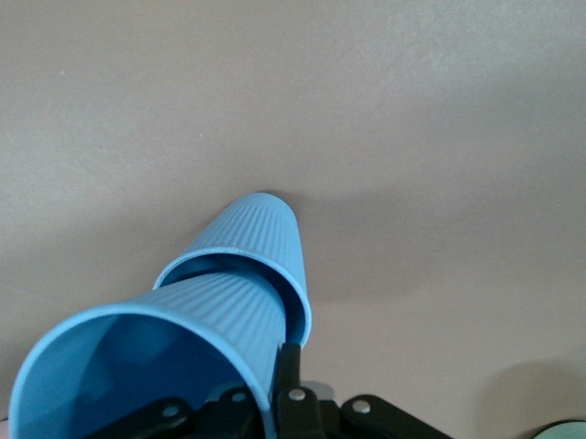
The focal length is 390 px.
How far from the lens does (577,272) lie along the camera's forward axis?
294mm

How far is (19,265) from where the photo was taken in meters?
0.312

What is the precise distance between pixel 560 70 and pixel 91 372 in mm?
327

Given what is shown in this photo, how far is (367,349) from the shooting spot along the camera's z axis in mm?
317

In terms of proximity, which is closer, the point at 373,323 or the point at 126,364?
the point at 126,364

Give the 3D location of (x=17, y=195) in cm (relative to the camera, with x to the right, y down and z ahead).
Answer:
(-20.9, -1.8, 29.9)

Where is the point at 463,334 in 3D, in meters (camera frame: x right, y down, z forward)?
(0.139, 0.093, 0.311)

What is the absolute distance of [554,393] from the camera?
320 mm

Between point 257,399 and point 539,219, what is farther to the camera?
point 539,219

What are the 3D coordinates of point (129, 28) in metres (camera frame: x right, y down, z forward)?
(-0.112, -0.130, 0.267)

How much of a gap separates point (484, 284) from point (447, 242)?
4.7cm

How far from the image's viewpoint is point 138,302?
0.123 metres

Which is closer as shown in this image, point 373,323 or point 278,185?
point 278,185

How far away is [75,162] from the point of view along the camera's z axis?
0.291 m

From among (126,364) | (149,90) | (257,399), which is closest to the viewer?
(257,399)

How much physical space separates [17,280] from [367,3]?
338 mm

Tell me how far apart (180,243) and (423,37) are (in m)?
0.229

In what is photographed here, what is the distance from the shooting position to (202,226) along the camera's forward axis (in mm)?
298

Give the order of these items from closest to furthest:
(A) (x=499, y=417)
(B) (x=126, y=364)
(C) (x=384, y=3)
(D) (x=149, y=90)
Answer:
(B) (x=126, y=364) → (C) (x=384, y=3) → (D) (x=149, y=90) → (A) (x=499, y=417)

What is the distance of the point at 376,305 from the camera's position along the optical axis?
30.8 centimetres

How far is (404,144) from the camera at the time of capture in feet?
0.910

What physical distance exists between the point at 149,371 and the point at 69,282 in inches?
7.00

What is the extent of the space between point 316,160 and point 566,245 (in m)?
0.202
